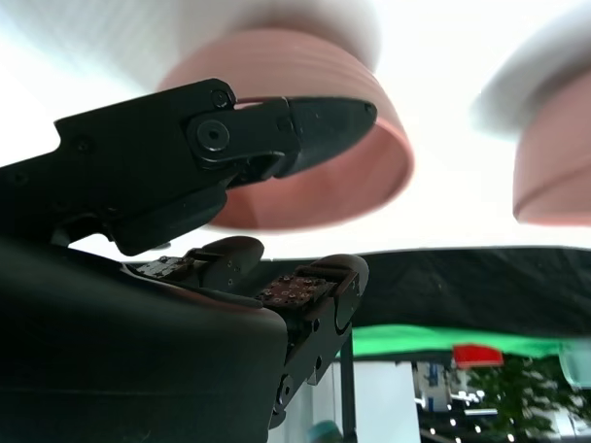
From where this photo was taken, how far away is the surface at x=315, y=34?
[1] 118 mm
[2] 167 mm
[2] 167 mm

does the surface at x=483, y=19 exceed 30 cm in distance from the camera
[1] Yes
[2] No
[2] No

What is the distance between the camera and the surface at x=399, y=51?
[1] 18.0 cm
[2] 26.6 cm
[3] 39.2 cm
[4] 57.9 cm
[1] 18.0 cm

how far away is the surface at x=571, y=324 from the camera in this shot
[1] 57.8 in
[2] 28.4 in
[2] 28.4 in

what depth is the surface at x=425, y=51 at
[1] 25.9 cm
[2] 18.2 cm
[2] 18.2 cm

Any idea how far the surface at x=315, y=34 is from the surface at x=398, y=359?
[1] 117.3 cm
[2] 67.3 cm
[1] 117.3 cm

